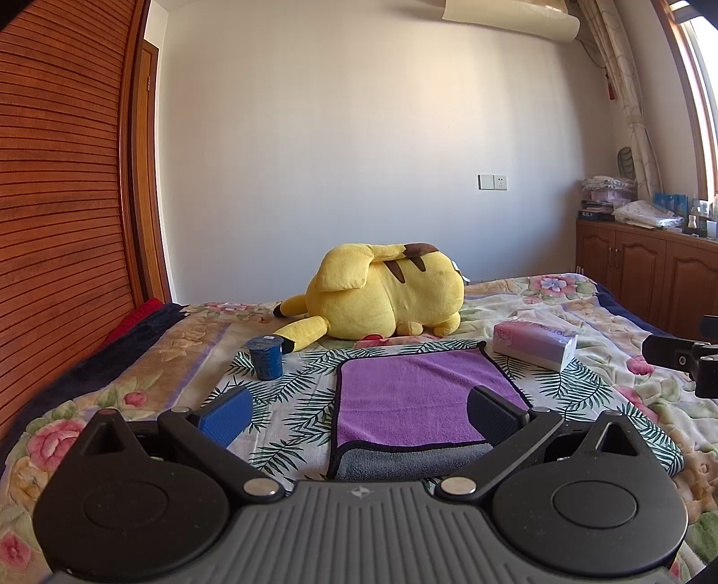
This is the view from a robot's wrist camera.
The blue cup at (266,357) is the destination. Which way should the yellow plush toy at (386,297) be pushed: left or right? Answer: left
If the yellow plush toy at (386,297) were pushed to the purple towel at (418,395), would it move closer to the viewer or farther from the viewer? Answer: closer
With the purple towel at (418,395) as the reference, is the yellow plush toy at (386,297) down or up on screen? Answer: up
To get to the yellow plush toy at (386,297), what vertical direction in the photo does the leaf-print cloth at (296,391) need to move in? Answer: up
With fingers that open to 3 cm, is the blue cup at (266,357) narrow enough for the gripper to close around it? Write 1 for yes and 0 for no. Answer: 0
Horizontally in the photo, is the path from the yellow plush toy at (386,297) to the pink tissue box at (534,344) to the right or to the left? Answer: right
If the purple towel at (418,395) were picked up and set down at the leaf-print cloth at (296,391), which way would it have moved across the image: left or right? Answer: left
